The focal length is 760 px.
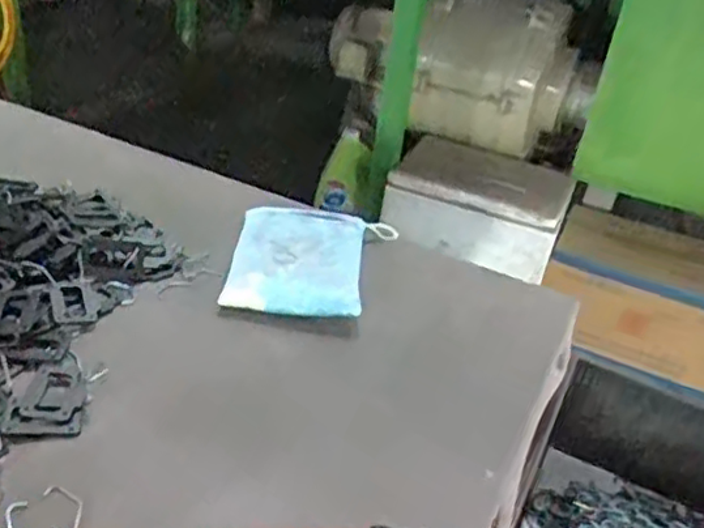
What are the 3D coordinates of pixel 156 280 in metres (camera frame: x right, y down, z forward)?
(-0.176, 0.015, 0.671)

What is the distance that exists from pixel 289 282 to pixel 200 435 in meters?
0.16

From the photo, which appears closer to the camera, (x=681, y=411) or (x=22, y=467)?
(x=22, y=467)

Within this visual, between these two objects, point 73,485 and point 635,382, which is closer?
point 73,485

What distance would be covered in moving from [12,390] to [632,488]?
0.59m

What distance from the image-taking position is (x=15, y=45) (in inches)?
77.88

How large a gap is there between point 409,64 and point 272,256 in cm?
100.6

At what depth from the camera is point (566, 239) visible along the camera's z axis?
1736 mm

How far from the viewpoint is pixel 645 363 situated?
6.125ft

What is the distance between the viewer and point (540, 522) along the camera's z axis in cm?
72.3

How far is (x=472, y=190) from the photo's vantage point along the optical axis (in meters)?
1.72

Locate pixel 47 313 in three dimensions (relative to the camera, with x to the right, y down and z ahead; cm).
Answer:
(-24.1, 3.9, 58.9)

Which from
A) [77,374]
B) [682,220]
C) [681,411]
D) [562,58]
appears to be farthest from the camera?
[682,220]

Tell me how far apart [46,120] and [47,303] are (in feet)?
1.26

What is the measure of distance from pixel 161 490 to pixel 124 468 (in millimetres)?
29

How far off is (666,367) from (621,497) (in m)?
1.19

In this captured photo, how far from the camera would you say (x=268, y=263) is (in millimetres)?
671

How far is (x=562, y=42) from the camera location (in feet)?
5.84

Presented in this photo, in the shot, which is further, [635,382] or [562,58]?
[562,58]

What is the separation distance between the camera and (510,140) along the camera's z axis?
203.0 cm

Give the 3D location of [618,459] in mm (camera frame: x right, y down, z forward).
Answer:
(279, 205, 809)

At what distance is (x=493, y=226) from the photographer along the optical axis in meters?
1.70

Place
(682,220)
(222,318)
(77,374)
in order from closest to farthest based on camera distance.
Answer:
1. (77,374)
2. (222,318)
3. (682,220)
